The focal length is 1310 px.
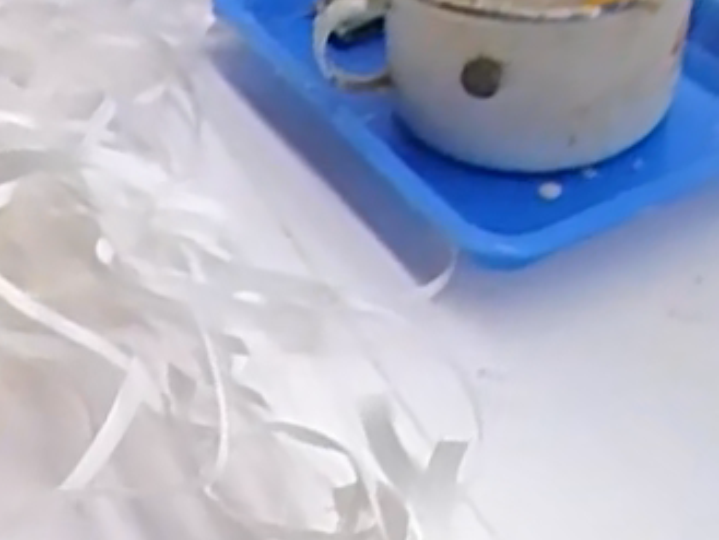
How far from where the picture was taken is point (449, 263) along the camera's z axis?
1.812 feet

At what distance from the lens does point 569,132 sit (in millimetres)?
574

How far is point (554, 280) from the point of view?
54.5 cm

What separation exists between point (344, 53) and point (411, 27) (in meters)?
0.125

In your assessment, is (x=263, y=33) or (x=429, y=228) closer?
(x=429, y=228)

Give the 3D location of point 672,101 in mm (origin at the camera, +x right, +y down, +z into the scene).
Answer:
(139, -74, 608)

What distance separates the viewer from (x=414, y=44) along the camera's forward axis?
58.0 cm

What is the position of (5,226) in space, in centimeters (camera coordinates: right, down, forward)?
(-13.8, -1.7, 50.3)

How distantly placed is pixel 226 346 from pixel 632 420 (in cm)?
17.8

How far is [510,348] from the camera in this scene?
0.529 metres

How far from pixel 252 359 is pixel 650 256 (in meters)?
0.184

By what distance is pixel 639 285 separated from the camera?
543 mm

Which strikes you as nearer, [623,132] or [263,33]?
[623,132]

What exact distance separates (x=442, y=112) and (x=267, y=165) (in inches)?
3.89

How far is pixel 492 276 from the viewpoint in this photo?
0.546 meters

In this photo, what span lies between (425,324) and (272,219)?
13.1 cm

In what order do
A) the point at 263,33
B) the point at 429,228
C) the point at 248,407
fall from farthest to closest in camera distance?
1. the point at 263,33
2. the point at 429,228
3. the point at 248,407

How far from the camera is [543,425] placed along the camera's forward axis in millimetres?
529

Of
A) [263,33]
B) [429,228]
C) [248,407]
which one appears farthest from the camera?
[263,33]

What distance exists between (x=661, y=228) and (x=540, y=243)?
49 mm

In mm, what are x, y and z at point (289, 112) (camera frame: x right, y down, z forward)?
(-35, -77, 652)

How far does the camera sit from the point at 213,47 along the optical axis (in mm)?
697

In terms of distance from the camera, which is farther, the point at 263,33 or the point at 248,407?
the point at 263,33
